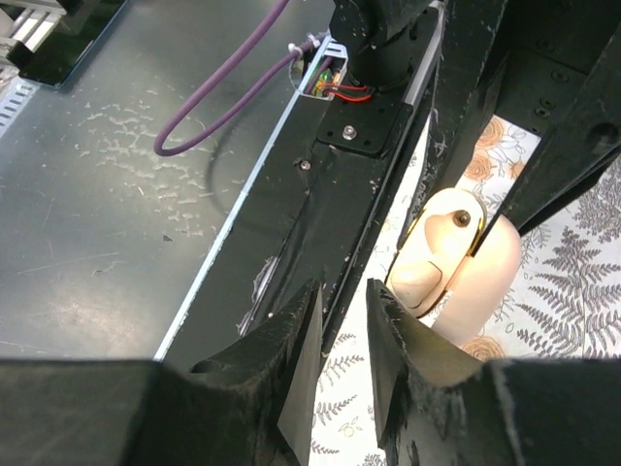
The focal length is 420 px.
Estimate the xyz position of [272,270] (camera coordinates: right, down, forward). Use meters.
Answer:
(-0.034, 0.034, 0.387)

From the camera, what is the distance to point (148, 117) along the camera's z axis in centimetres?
49.8

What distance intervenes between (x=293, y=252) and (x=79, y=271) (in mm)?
221

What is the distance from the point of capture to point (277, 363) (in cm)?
7.6

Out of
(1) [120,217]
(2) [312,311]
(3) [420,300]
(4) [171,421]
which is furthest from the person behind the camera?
(1) [120,217]

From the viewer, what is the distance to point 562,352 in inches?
12.04

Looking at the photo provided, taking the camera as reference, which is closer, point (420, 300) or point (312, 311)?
point (312, 311)

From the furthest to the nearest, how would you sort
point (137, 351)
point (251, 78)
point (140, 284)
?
point (251, 78) → point (140, 284) → point (137, 351)

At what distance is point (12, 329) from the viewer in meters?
0.43

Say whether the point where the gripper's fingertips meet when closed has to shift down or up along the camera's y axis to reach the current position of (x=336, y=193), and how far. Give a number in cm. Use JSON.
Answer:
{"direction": "up", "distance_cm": 5.8}

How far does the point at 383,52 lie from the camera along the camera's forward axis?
37.9cm

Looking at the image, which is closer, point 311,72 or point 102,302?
point 102,302

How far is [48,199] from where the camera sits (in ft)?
1.58

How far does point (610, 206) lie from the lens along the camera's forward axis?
338mm

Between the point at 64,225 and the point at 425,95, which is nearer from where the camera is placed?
the point at 425,95

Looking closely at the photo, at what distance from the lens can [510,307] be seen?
328 mm

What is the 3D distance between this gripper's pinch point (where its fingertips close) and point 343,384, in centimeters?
21.5

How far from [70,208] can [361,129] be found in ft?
1.06

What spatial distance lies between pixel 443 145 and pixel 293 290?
0.815 feet

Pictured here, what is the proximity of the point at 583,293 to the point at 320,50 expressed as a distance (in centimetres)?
36.9

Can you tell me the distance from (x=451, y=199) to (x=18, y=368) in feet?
0.45

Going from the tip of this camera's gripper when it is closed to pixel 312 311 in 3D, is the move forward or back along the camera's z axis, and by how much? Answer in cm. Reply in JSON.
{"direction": "back", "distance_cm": 3.0}

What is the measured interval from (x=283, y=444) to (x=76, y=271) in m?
0.43

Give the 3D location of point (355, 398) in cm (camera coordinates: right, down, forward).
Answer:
(3.6, 13.2, 33.0)

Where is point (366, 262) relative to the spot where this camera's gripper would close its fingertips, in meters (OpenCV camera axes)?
(0.039, 0.006, 0.223)

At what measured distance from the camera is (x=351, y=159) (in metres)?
0.41

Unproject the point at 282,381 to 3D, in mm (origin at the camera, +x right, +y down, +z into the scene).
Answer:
(-5, 25, 72)
